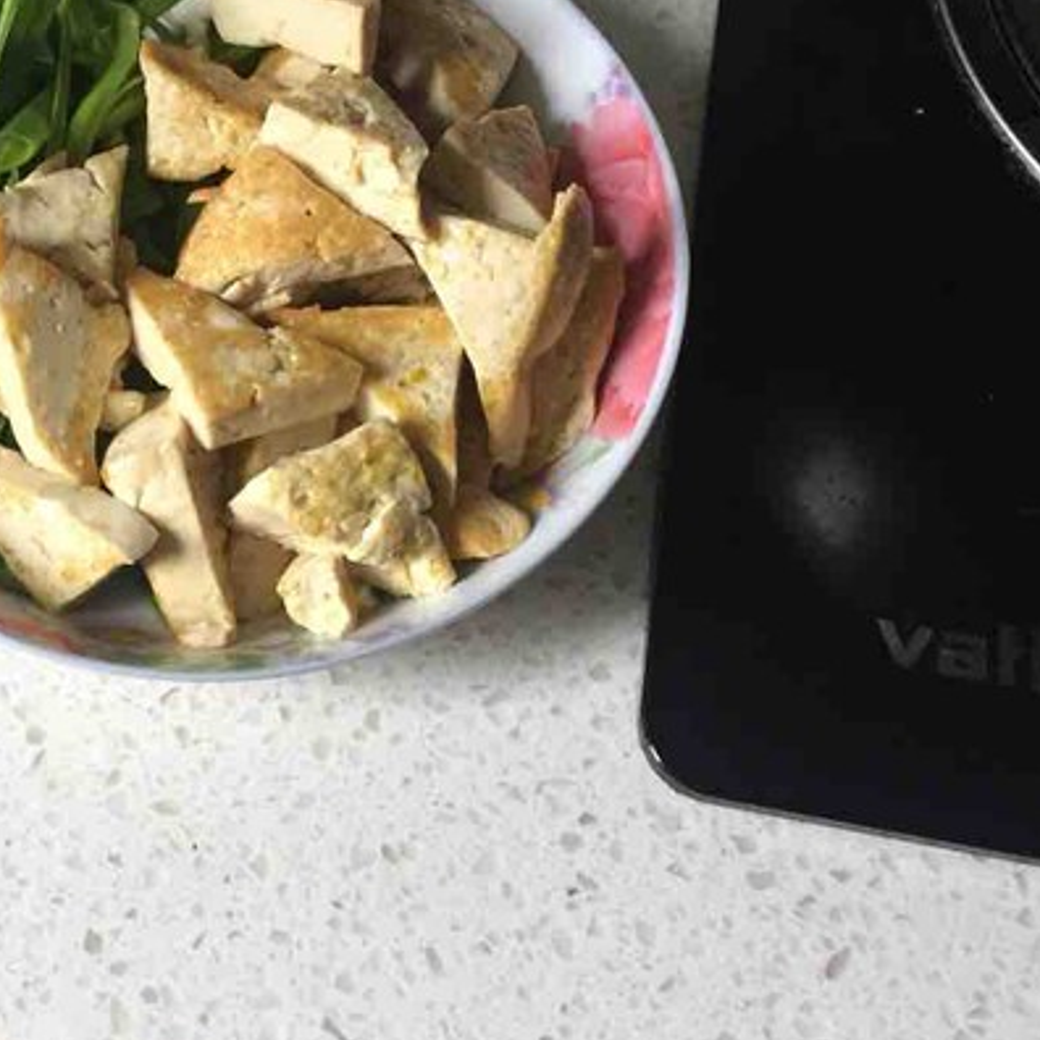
Query: How far off is the white ceramic bowl at 544,80 from the fried tofu piece at 510,303? Roughly is fine. Tell me briefly.
Result: Estimated: 78 mm.
Query: What's the z-distance of the fried tofu piece at 510,303 from the camera? Roughly is fine. Tell me briefly.
Result: 578 mm, roughly.
Query: Find the depth of the surface at 245,965. Roughly is fine. Tell me briefly.
Result: 571 mm, roughly.
Query: Where along the depth axis is the pile of tofu, counting from the camera? Roughly is fine. Tell me briefly.
Result: It's 598 mm away.
